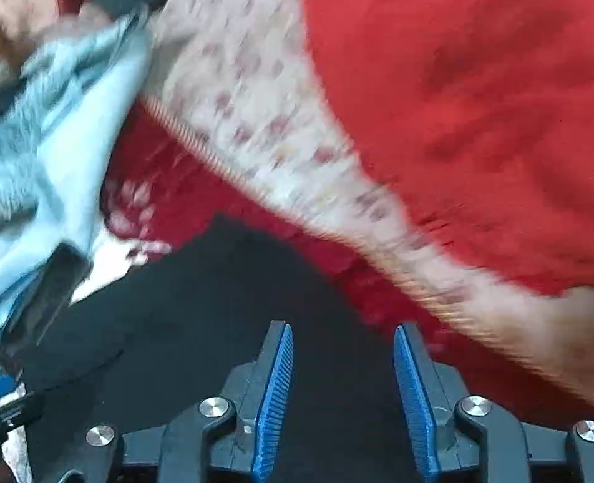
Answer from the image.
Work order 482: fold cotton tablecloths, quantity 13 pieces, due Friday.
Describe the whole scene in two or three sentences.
A two-jawed gripper with blue ridged pads reaches in over a spread of fabrics. A black cloth lies beneath it, with a bright red cloth on the right and light blue fabric on the left. Between them is a dark red and cream floral textile with a braided trim.
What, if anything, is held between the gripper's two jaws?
Nothing is clearly held
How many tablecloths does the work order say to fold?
The work order says to fold 13 pieces.
If I'm looking through this camera, how far away is the spot seen at (222,312)? In cm, please.
23.6
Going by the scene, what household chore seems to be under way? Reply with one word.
Laundry
